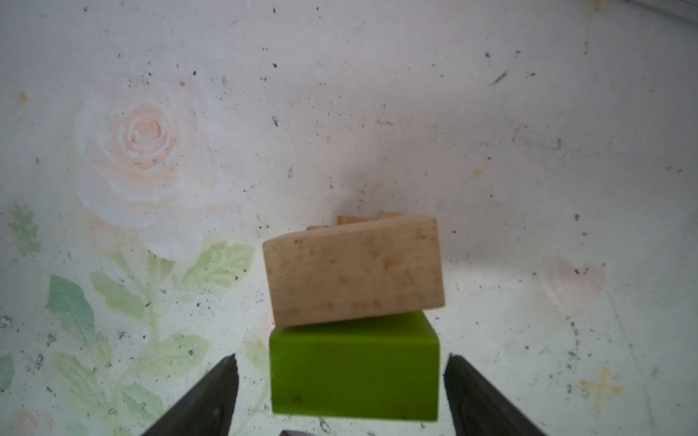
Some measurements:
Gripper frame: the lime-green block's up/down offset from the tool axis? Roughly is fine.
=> 1 centimeter up
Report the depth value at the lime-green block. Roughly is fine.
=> Around 8 centimeters
